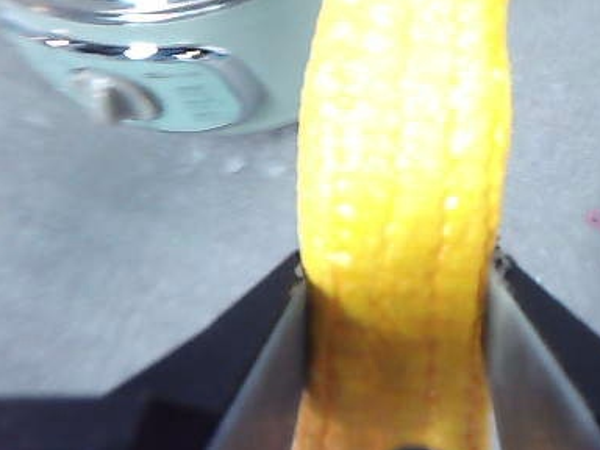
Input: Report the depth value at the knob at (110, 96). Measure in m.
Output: The knob at (110, 96) sits about 0.322 meters away.
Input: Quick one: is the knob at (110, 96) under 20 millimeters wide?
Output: No.
